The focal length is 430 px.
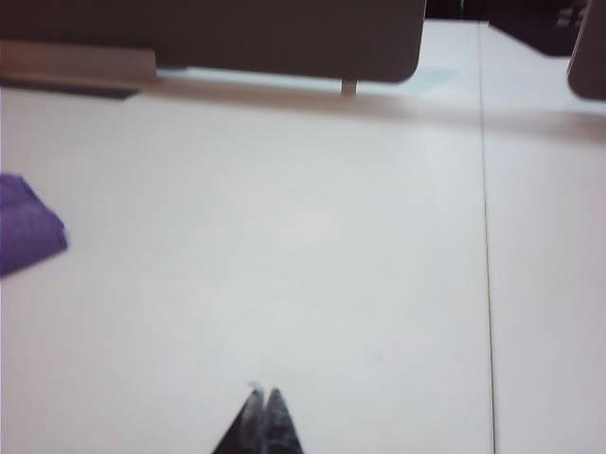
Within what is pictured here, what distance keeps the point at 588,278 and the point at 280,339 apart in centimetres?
22.6

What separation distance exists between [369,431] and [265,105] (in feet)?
1.677

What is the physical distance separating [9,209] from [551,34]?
3.548ft

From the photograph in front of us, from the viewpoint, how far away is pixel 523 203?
398 mm

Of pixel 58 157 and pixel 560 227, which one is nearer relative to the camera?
pixel 560 227

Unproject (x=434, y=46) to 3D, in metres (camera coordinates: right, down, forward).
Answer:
(0.277, -0.395, 0.954)

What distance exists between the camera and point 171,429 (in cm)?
21.7

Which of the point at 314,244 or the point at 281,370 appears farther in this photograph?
the point at 314,244

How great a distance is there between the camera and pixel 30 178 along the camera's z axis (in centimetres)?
44.6

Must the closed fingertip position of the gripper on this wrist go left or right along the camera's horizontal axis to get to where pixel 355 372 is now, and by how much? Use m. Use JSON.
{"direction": "right", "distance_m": 0.036}

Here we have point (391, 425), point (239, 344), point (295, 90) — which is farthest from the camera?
point (295, 90)

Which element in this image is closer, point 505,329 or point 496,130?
point 505,329

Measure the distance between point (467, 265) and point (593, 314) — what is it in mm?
84

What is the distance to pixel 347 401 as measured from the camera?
0.755 feet

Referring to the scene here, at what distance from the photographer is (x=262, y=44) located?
26.22 inches

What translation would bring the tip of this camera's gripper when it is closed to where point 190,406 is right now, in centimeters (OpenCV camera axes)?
(-5.3, 5.8, 13.3)

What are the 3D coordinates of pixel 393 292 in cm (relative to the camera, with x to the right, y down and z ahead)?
(5.9, 4.7, 30.0)

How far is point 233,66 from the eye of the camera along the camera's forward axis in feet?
2.302

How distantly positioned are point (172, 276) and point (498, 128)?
0.449m

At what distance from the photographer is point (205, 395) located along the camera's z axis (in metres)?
0.234

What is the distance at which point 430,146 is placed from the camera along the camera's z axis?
509 millimetres

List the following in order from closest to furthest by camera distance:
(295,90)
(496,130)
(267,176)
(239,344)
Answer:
(239,344) < (267,176) < (496,130) < (295,90)

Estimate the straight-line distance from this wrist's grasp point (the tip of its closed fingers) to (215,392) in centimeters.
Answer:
15.5

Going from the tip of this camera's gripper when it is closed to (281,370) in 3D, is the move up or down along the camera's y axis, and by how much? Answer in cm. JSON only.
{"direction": "down", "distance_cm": 4.6}

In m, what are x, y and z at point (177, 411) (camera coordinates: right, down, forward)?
(-0.068, 0.097, 0.225)

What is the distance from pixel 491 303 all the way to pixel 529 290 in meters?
0.033

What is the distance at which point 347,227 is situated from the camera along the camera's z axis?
0.368 metres
